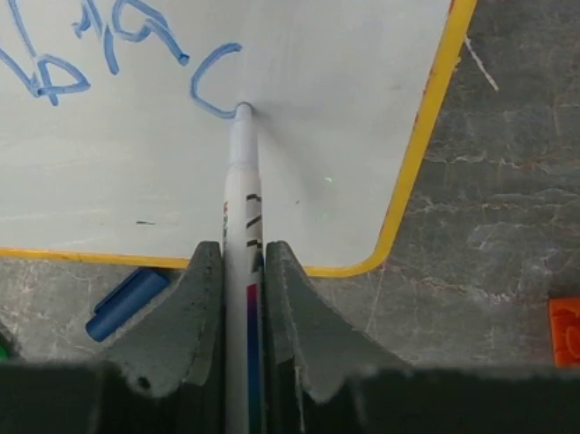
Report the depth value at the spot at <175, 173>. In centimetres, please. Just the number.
20

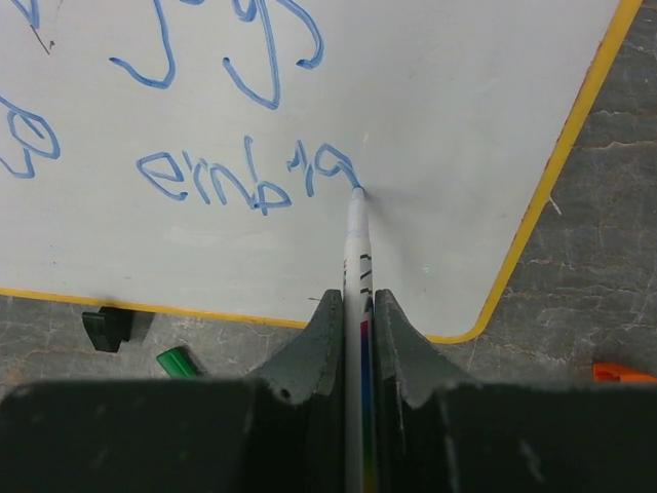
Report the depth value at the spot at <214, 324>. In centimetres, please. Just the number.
29

